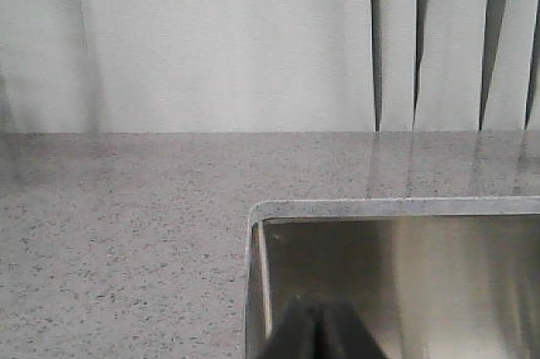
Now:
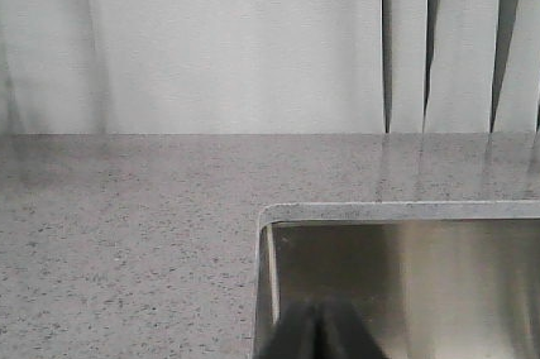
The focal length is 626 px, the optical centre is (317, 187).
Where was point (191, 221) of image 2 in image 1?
[183, 218]
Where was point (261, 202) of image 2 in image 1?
[252, 199]
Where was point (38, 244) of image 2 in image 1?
[31, 241]
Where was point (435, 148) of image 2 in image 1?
[425, 146]
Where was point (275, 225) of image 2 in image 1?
[265, 222]
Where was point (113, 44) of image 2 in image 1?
[105, 44]
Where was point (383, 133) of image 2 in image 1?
[374, 131]
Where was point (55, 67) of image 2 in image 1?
[47, 66]
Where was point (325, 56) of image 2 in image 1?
[316, 55]
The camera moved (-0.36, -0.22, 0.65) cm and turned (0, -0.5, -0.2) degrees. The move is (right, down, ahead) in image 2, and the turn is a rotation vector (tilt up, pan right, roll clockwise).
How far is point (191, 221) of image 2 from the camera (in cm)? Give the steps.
Match in image 1: (183, 218)
Lens distortion: small
Without the rotation = (183, 218) rotated by (0, 0.5, 0.2) degrees = (189, 217)
Disparity in y = 217 - 221 = -4 px, too small to triangulate
Estimated depth ≈ 45.5 cm
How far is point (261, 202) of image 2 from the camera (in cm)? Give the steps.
Match in image 1: (252, 199)
Lens distortion: small
Without the rotation = (252, 199) rotated by (0, 0.5, 0.2) degrees = (257, 199)
Disparity in x = 257 - 261 = -4 px, too small to triangulate
Estimated depth ≈ 48.9 cm
